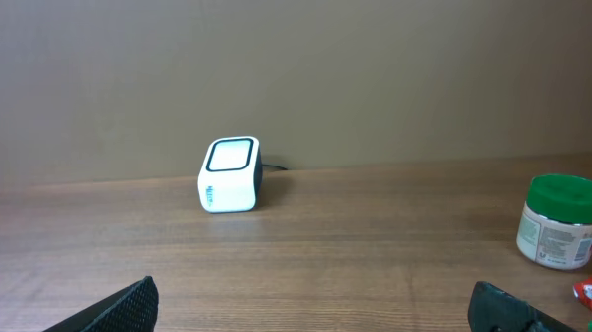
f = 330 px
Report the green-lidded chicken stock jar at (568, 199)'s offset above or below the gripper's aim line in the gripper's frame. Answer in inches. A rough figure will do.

The gripper should go 3 inches down.

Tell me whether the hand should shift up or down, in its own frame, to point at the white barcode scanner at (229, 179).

Go down.

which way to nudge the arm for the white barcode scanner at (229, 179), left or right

Easy: left.

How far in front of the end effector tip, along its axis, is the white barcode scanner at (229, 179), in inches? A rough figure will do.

That'd be 15 inches.

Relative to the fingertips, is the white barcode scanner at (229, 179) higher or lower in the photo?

In the photo, the white barcode scanner at (229, 179) appears higher than the fingertips.

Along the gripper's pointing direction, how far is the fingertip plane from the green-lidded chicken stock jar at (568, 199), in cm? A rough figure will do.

21 centimeters or so.

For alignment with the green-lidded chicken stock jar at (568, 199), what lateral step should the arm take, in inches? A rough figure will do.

Something like 10 inches right.

